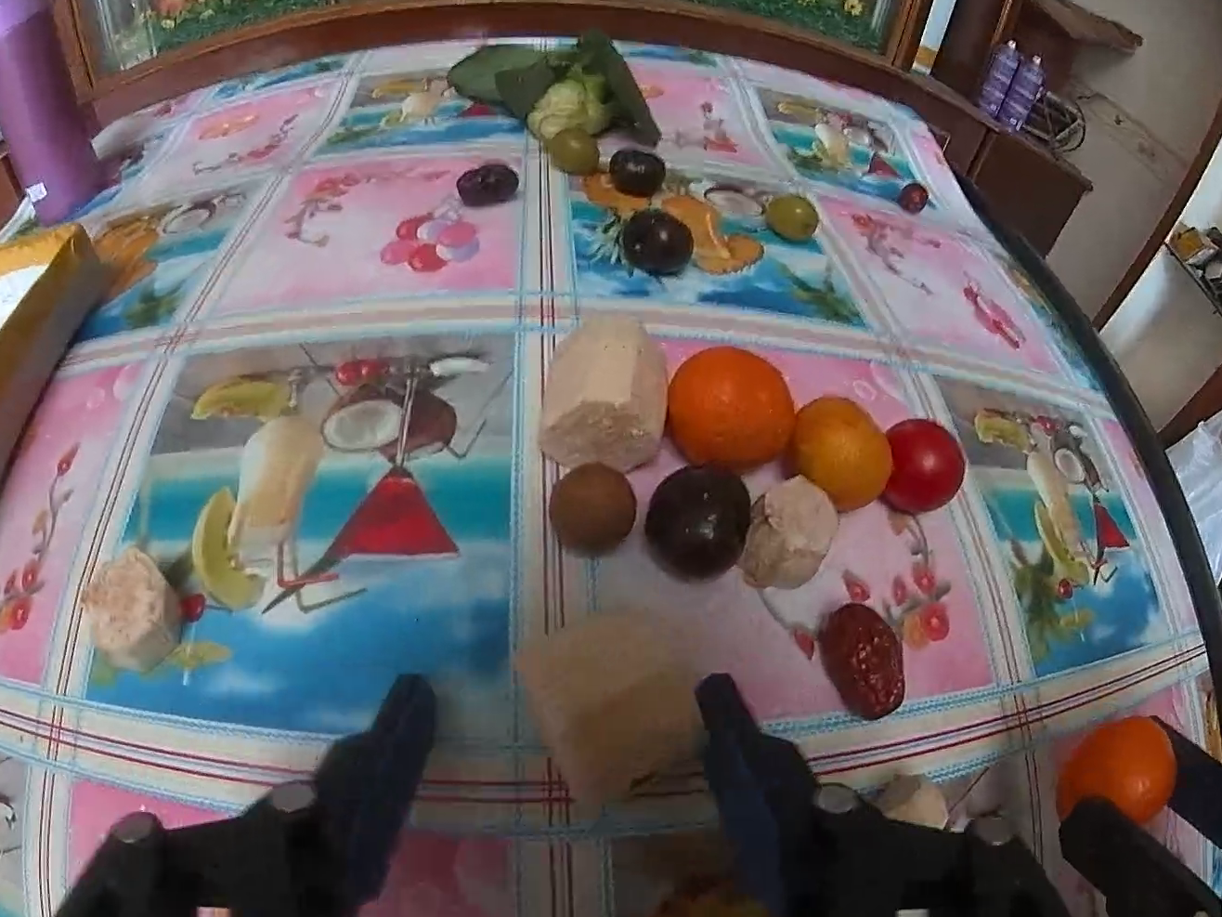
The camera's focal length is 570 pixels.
Input: Regarding the picture, is the tan cork-like block near column 617, row 712 down or up from the tomato near column 926, row 465?
Output: down
Input: Which horizontal direction in the frame leads the tomato near column 926, row 465 to the brown fruit near column 591, row 509?
Output: left
Input: To bring the tan cork-like block near column 617, row 712 to the red date, should the robot move it toward the left or the right side of the image?
Output: right
Input: To get the tan cork-like block near column 617, row 712 over to the tomato near column 926, row 465, would it have to move closer to the camera or farther from the camera?
Output: farther
